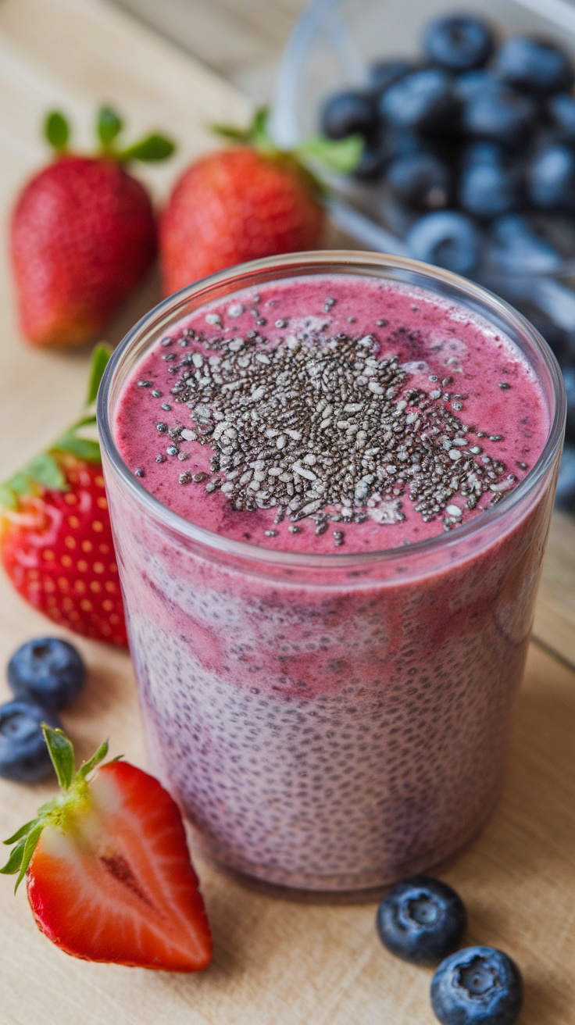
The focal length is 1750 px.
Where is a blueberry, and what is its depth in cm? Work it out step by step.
Position in the image: (421, 920)
Opposite edges: (375, 923), (466, 917)
Apparent size = √((466 − 375)² + (923 − 917)²) = 91 px
Physical size ≈ 1.5 cm
Depth = focal length × physical size ÷ apparent size = 1750 × 1.5 ÷ 91 = 28.8 cm
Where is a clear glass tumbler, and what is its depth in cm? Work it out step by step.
Position in the image: (329, 646)
Opposite edges: (329, 256), (329, 887)
Apparent size = 887 − 256 = 631 px
Physical size ≈ 9.9 cm
Depth = focal length × physical size ÷ apparent size = 1750 × 9.9 ÷ 631 = 27.5 cm
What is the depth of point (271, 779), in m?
0.284
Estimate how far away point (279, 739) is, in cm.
27.5
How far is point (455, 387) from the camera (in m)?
0.279
